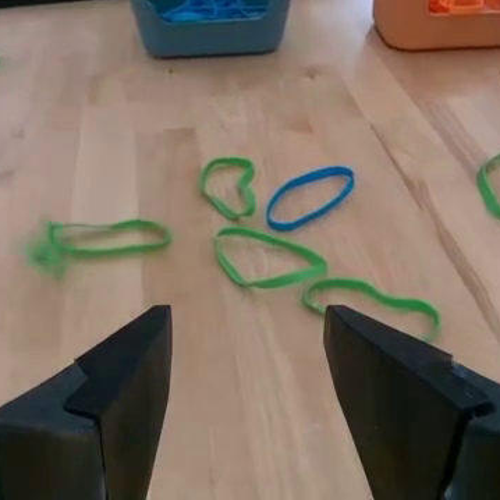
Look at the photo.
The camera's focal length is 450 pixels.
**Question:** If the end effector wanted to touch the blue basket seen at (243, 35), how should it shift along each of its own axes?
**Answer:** right: 1.8cm, up: 10.4cm and forward: 36.6cm

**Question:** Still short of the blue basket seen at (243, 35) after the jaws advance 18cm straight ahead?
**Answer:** yes

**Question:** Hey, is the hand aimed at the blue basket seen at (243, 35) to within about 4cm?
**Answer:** no

